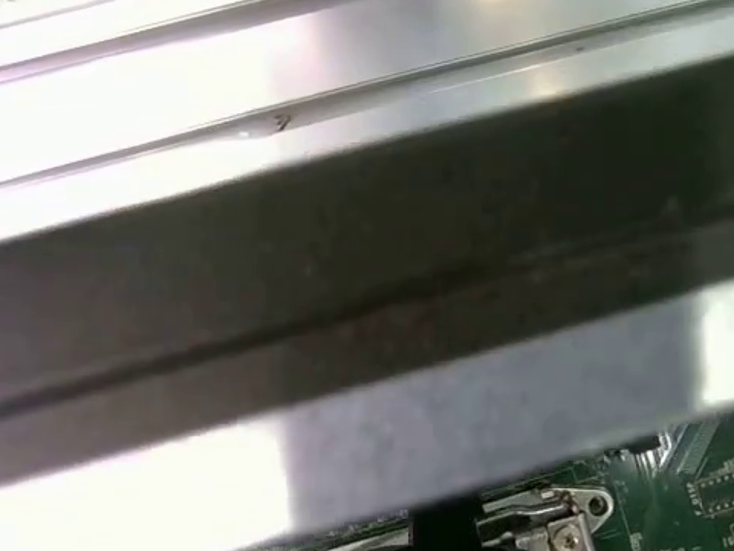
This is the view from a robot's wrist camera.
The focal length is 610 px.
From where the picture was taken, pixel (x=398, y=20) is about 0.218 m away.
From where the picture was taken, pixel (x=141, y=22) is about 0.220 m away.
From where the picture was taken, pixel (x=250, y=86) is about 0.218 m away.
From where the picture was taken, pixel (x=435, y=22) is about 0.218 m away.
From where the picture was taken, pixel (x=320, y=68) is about 0.218 m away.
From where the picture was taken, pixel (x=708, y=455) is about 0.175 m away.
